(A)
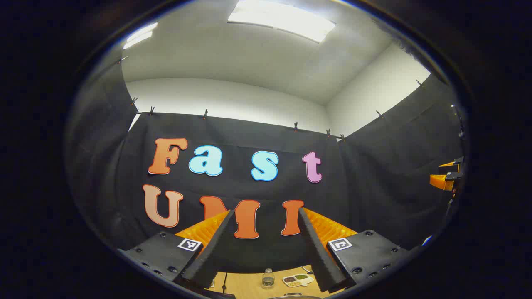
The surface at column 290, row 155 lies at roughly 0.89 m from the camera.
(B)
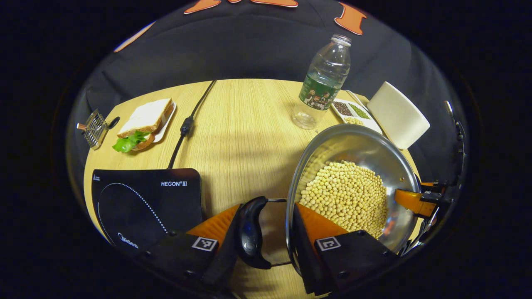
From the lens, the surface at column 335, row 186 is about 0.17 m away.
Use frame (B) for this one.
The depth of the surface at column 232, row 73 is 0.34 m.
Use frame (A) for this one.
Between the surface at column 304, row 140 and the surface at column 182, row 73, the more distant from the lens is the surface at column 182, row 73.
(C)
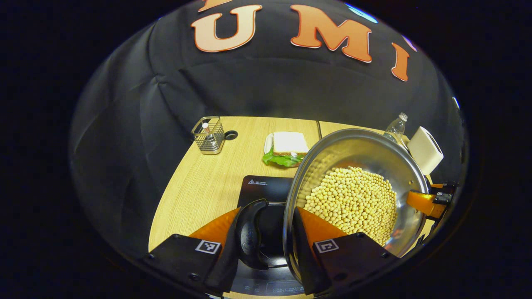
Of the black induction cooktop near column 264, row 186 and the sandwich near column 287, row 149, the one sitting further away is the sandwich.
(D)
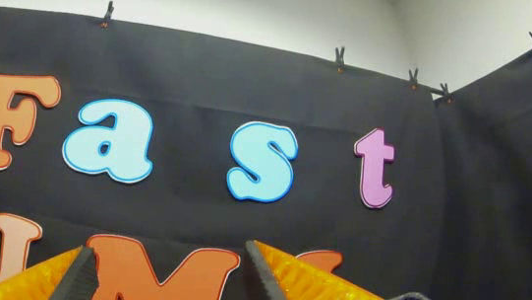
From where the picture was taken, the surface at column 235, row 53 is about 0.64 m away.
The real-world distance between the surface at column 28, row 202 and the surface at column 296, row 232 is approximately 0.51 m.
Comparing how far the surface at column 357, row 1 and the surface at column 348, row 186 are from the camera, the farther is the surface at column 357, row 1.
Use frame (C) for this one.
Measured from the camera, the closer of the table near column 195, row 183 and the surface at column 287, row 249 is the surface at column 287, row 249.
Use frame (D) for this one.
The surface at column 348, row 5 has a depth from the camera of 1.44 m.
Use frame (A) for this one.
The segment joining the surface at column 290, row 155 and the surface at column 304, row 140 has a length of 0.23 m.
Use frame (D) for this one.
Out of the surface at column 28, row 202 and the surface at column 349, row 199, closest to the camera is the surface at column 28, row 202.
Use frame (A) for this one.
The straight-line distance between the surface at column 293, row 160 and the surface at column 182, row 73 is 2.18 m.
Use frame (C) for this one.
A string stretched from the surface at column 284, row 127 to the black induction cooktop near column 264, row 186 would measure 0.32 m.
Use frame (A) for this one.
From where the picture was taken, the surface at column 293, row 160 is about 0.87 m away.
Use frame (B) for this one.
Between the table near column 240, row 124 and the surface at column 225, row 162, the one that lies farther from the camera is the table near column 240, row 124.
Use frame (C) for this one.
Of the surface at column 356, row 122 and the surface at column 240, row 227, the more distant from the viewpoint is the surface at column 356, row 122.
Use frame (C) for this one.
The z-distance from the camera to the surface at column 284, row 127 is 0.52 m.
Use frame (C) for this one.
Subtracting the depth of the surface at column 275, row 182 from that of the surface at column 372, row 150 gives -0.09 m.
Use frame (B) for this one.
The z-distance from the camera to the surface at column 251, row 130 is 0.21 m.
